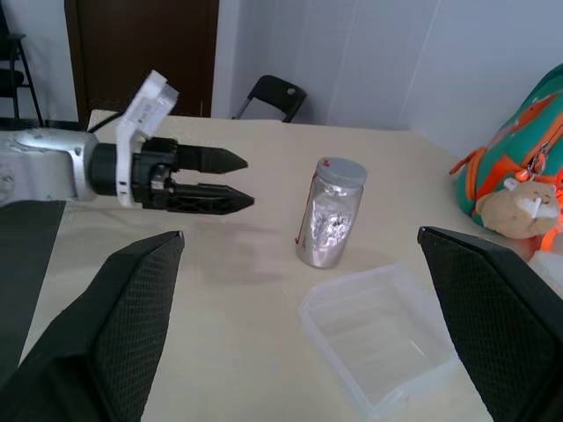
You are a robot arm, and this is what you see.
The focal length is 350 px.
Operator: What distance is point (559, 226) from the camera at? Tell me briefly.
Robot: Point (559, 226) is at a depth of 47.5 centimeters.
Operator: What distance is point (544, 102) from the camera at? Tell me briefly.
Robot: Point (544, 102) is at a depth of 49.3 centimeters.
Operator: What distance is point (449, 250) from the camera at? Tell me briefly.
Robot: Point (449, 250) is at a depth of 8.8 centimeters.
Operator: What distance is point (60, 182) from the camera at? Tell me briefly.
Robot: Point (60, 182) is at a depth of 28.6 centimeters.
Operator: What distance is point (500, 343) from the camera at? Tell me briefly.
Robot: Point (500, 343) is at a depth of 6.7 centimeters.
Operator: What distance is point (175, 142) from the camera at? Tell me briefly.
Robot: Point (175, 142) is at a depth of 31.5 centimeters.
